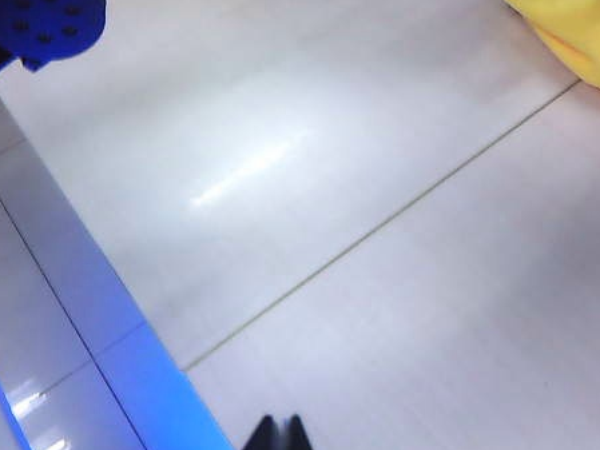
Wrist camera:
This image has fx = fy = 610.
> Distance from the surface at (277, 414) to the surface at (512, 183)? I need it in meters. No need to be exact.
0.26m
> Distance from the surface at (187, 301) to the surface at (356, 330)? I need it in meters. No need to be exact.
0.13m
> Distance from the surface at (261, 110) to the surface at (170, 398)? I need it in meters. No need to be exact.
0.84m
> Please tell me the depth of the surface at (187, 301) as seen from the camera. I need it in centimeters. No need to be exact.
46cm
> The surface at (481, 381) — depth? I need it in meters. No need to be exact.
0.41m
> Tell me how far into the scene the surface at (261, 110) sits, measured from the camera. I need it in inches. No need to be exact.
22in
